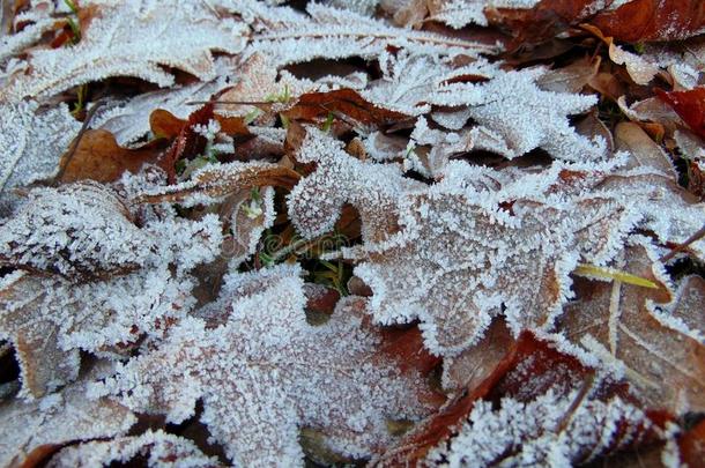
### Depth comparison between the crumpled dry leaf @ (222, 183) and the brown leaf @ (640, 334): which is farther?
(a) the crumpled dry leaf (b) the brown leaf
a

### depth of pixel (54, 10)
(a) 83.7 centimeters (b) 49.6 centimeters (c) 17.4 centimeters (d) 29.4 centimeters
d

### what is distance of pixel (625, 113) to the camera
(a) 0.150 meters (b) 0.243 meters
b

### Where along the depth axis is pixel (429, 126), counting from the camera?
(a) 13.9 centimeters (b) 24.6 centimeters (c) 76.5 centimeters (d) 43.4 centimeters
b

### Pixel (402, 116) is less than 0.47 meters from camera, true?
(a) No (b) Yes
b

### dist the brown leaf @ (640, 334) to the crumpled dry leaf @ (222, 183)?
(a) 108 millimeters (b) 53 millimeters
a

